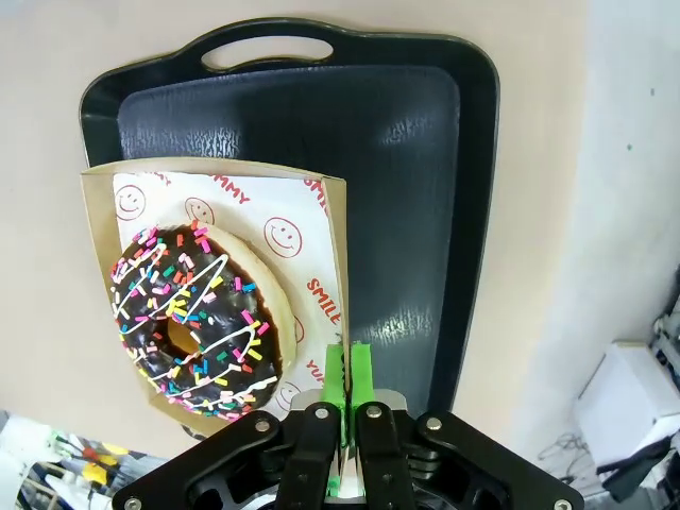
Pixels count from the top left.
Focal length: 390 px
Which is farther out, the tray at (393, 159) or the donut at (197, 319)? tray
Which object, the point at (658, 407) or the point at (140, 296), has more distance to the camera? point at (658, 407)
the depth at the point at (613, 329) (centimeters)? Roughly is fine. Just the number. 137
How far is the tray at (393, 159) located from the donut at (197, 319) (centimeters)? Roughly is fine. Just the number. 17
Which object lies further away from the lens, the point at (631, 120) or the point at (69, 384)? point at (631, 120)
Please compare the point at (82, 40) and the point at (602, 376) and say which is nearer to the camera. point at (82, 40)
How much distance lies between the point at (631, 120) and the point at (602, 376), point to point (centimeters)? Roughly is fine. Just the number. 114
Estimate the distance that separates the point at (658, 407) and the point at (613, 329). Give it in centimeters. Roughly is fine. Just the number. 41
